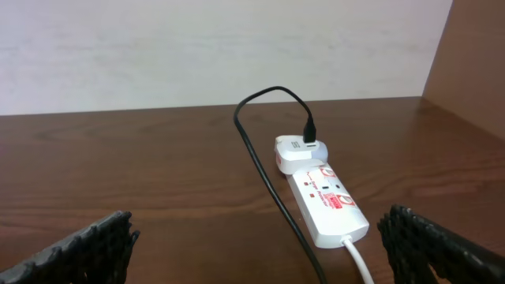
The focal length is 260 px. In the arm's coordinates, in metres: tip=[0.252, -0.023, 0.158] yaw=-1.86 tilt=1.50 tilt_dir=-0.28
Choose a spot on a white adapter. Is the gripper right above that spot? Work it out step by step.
White adapter: pixel (298, 151)
Where the gripper would land: below the image
Gap right in the image ≈ 0.065 m
Gap up in the image ≈ 0.247 m
Image right, in the arm's axes = (cos(yaw), sin(yaw)) = (cos(-1.86), sin(-1.86)) = (-0.285, -0.958)
Image up, in the arm's axes = (-sin(yaw), cos(yaw)) = (0.958, -0.285)
Move = gap right × image right + gap up × image up = 0.065 × (-0.285, -0.958) + 0.247 × (0.958, -0.285) = (0.218, -0.133) m
Goal = tip + move = (0.252, -0.023) + (0.218, -0.133) = (0.470, -0.156) m
Distance to move = √(0.218² + (-0.133)²) = 0.255 m
Lined up (within 0.02 m)? 0.255 ≥ 0.02, so no
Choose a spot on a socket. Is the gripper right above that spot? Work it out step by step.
Socket: pixel (327, 200)
Where the gripper would land: below the image
Gap right in the image ≈ 0.091 m
Gap up in the image ≈ 0.170 m
Image right, in the arm's axes = (cos(yaw), sin(yaw)) = (cos(-1.86), sin(-1.86)) = (-0.285, -0.958)
Image up, in the arm's axes = (-sin(yaw), cos(yaw)) = (0.958, -0.285)
Move = gap right × image right + gap up × image up = 0.091 × (-0.285, -0.958) + 0.170 × (0.958, -0.285) = (0.137, -0.136) m
Goal = tip + move = (0.252, -0.023) + (0.137, -0.136) = (0.389, -0.159) m
Distance to move = √(0.137² + (-0.136)²) = 0.193 m
Lined up (within 0.02 m)? 0.193 ≥ 0.02, so no
